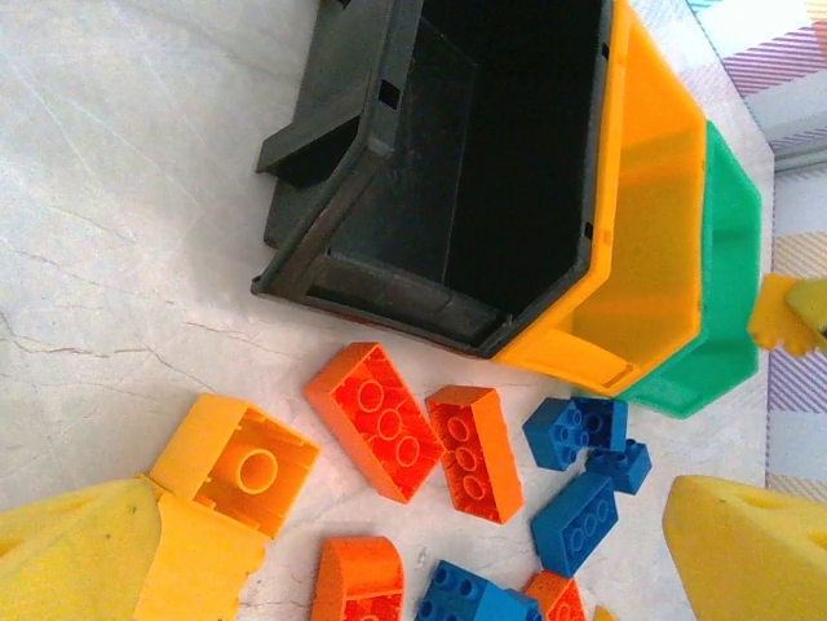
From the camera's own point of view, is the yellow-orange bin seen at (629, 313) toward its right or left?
right
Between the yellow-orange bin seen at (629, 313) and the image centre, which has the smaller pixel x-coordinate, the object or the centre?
the centre
